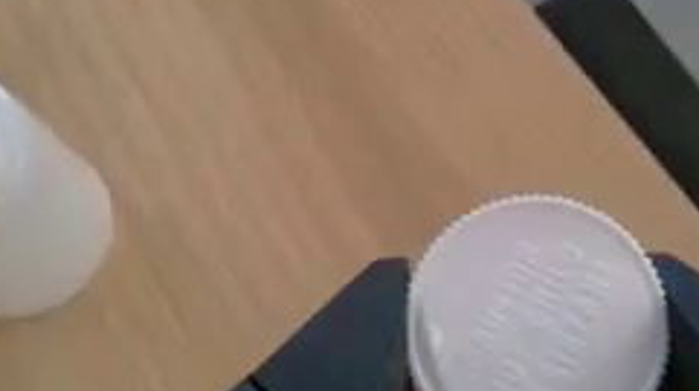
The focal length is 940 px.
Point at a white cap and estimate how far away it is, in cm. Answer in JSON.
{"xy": [535, 288], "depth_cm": 9.0}
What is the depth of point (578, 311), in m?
0.089
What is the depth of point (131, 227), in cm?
17.1
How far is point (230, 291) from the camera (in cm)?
16.6
